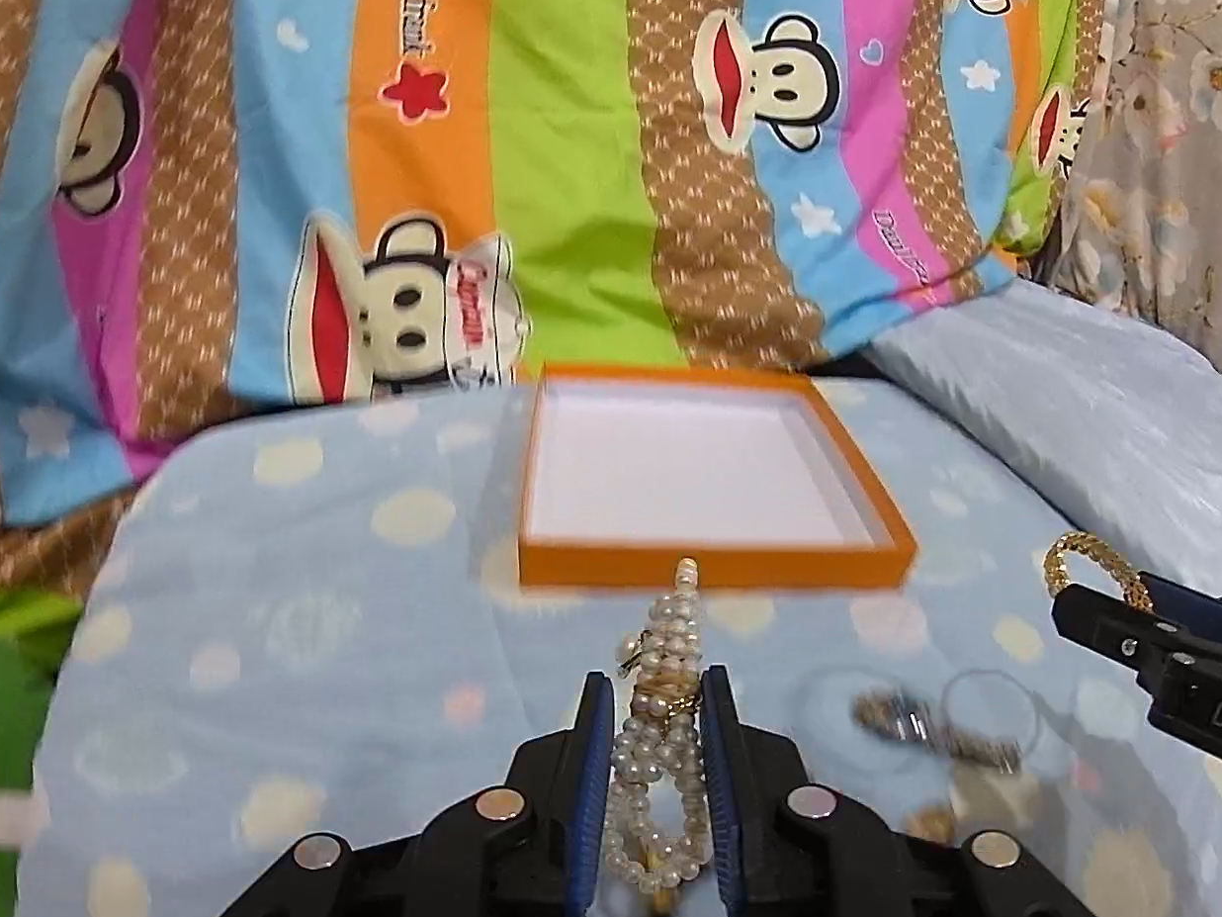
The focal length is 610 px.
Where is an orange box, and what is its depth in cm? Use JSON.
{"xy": [733, 470], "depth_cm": 40.3}
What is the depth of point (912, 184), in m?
0.68
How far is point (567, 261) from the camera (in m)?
0.52
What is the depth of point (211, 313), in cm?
40.8
